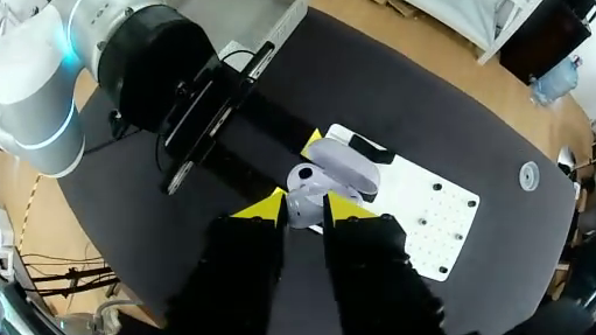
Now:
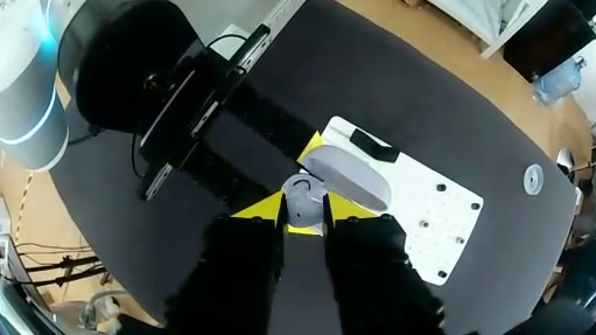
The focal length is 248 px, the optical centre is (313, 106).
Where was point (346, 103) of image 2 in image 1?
[345, 109]
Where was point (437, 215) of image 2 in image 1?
[435, 213]
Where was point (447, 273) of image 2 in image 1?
[447, 269]
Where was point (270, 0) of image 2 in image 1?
[271, 17]
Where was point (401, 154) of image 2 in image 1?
[397, 156]
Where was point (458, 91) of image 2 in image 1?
[451, 96]
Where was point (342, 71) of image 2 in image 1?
[340, 82]
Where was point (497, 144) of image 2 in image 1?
[491, 144]
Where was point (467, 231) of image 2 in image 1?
[465, 228]
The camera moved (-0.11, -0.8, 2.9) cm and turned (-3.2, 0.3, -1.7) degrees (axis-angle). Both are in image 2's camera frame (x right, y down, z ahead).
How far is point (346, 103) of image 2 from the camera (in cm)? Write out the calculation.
Same point in image 1: (345, 109)
Lens distortion: small
Without the rotation = (345, 109) rotated by (3.2, -0.3, 1.7) degrees = (344, 96)
Parallax in y = 96 − 103 = -7 px, too small to triangulate
Depth ≈ 37.1 cm
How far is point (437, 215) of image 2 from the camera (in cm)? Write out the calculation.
Same point in image 1: (435, 213)
Lens distortion: too large to triangulate
Depth ≈ 31.3 cm
